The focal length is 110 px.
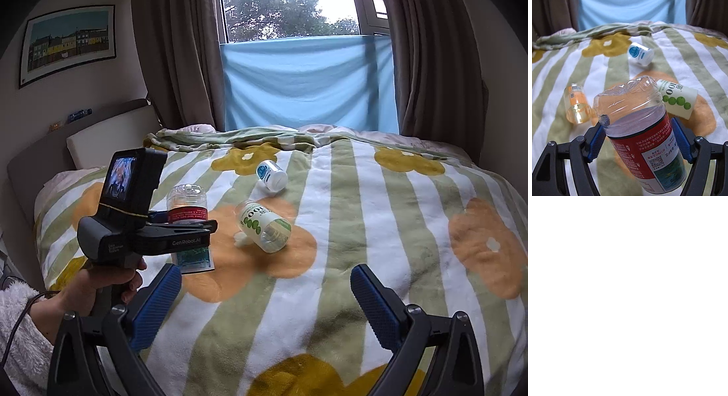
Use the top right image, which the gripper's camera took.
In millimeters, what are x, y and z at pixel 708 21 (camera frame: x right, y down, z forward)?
(741, -738, 641)

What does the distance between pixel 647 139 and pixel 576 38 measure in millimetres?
703

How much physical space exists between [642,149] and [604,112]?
3.9 centimetres

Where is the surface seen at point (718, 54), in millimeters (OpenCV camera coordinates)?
(381, -185, 329)

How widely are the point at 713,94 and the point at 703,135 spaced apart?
5.43 inches

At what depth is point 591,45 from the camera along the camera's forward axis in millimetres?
480

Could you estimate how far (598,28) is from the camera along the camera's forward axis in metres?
0.553

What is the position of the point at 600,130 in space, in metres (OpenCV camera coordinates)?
(-0.027, 0.029, 0.091)

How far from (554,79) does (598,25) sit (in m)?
0.828

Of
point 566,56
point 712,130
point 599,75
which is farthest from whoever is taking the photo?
point 566,56

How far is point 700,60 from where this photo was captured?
0.331 meters

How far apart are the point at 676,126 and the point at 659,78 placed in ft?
0.766

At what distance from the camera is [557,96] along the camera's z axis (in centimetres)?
28.9

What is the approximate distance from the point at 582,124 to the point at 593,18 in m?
1.039

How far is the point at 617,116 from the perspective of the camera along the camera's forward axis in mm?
76

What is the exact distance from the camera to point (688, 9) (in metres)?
0.645

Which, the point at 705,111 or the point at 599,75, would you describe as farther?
the point at 599,75

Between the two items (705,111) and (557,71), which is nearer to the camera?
(705,111)

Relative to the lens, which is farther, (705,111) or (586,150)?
(705,111)

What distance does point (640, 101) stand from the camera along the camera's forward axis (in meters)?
0.077

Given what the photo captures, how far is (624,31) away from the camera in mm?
497

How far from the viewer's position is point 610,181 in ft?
0.470

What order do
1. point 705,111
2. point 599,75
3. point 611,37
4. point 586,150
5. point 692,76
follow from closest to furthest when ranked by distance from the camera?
point 586,150
point 705,111
point 692,76
point 599,75
point 611,37
